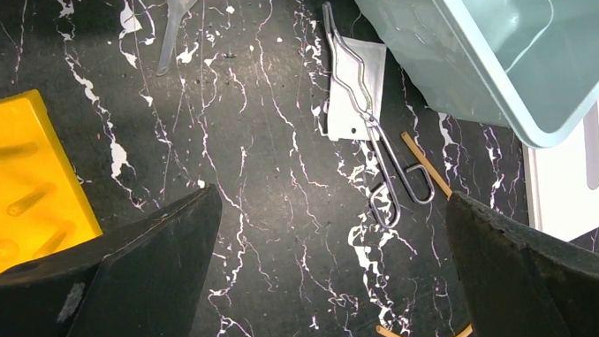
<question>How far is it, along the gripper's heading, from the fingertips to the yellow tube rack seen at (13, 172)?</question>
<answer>roughly 76 millimeters</answer>
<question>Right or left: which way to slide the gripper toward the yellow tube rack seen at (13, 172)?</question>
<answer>left</answer>
